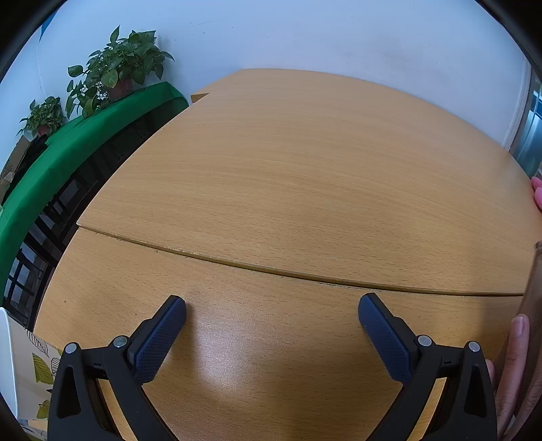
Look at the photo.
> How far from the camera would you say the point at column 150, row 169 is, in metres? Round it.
0.20
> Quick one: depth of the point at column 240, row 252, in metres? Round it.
0.14
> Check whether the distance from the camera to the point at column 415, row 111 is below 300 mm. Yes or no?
no
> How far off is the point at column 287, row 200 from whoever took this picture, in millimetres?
163
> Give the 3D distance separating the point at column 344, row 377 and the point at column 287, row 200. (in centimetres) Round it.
13
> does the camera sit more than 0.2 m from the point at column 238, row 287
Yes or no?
no
